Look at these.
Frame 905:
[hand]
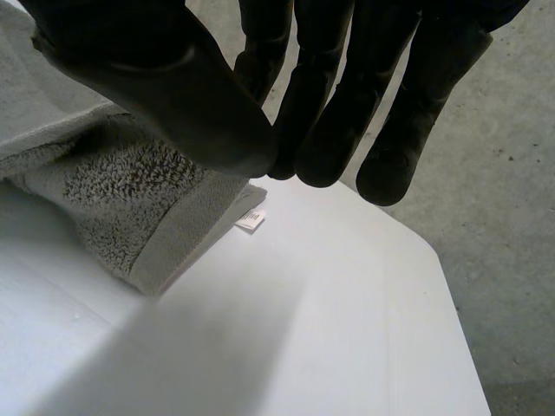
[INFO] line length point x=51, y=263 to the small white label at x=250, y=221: 8 inches
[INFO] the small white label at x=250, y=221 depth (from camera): 15 inches
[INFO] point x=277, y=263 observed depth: 14 inches
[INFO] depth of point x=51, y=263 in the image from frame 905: 8 inches
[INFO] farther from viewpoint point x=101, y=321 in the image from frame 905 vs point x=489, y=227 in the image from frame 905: point x=489, y=227 in the image from frame 905
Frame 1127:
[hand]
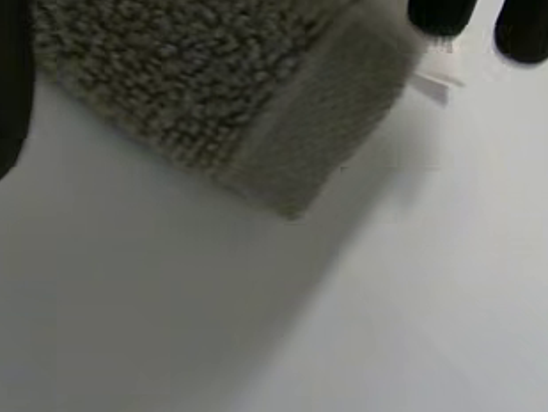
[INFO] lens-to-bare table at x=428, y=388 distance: 6 inches
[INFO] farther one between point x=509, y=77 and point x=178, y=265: point x=509, y=77
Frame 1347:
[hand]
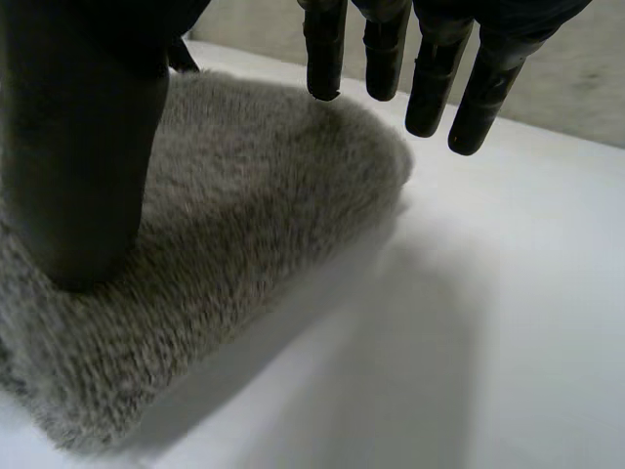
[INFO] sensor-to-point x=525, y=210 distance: 14 inches
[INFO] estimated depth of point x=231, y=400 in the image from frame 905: 8 inches
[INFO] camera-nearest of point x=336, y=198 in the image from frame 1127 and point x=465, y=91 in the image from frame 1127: point x=336, y=198 in the image from frame 1127
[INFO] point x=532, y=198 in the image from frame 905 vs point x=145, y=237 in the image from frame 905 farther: point x=532, y=198 in the image from frame 905
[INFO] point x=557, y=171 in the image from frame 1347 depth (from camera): 17 inches
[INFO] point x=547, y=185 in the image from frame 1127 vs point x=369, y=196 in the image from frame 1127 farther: point x=547, y=185 in the image from frame 1127
